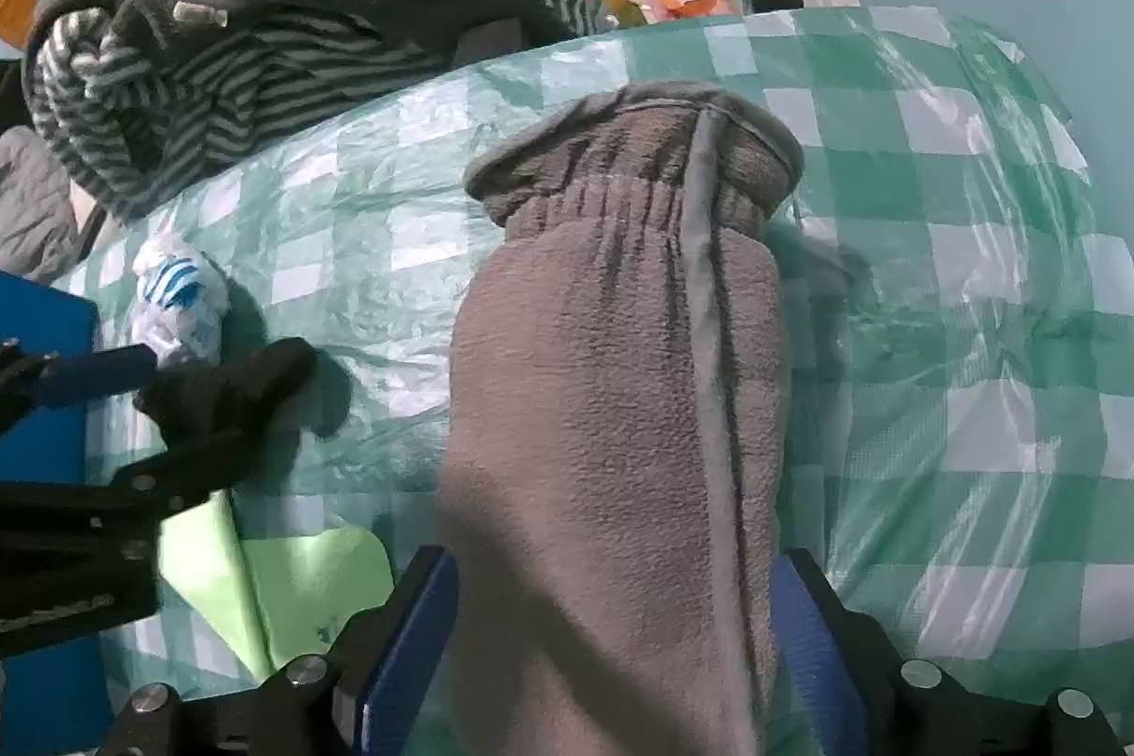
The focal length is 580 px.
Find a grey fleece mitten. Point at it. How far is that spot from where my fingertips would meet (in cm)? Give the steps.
Where the fingertips would meet: pixel (615, 573), depth ≈ 12.9 cm
Grey fleece mitten: pixel (616, 368), depth ≈ 12.8 cm
Ahead = object depth - fingertip depth = 12.8 - 12.9 = -0.1 cm
Right of the fingertips ≈ 0.0 cm
Down from the fingertips ≈ -4.7 cm
Total distance = sqrt(ahead^2 + right^2 + down^2) = sqrt((-0.1)^2 + 0.0^2 + (-4.7)^2) = 4.7 cm
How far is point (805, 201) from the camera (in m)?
0.179
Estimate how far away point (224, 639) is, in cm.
21.0
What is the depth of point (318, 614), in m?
0.199
